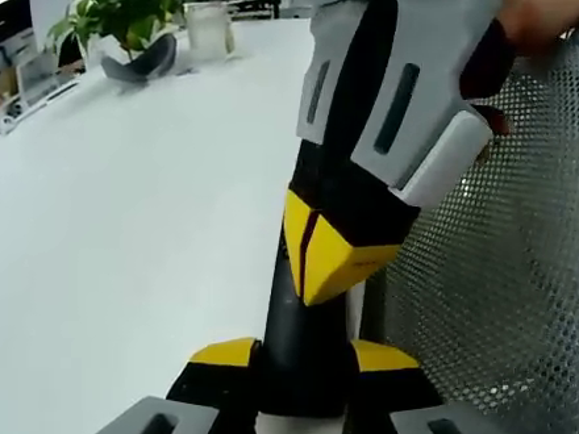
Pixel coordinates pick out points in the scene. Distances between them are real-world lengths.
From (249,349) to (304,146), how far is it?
8.3 cm

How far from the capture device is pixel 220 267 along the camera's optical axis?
16.9cm

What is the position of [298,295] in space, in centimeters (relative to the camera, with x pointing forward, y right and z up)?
(11.8, 0.3, -3.4)

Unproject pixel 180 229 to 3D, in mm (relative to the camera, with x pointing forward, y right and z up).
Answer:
(193, -79, -10)

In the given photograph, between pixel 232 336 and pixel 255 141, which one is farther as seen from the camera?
pixel 255 141

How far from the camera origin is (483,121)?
56 millimetres

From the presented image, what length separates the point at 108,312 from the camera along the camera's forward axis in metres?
0.145

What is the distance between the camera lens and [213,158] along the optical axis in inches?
10.01

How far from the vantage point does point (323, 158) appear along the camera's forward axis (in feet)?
0.324

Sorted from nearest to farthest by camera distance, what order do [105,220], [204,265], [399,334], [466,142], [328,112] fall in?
1. [466,142]
2. [328,112]
3. [399,334]
4. [204,265]
5. [105,220]

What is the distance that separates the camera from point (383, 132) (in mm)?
73

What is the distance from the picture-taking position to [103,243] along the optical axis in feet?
0.607

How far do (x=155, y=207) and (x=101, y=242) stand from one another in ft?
0.183

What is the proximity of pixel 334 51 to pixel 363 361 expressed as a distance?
0.373ft

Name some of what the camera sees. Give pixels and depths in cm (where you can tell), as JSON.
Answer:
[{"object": "white table", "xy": [108, 258], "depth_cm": 17.5}, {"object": "glass", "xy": [207, 32]}, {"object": "potted plant", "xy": [126, 8], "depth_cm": 38.4}, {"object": "black remote control", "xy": [295, 328], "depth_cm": 10.9}]

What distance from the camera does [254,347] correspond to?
98mm

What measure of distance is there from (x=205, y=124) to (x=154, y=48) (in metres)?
0.368
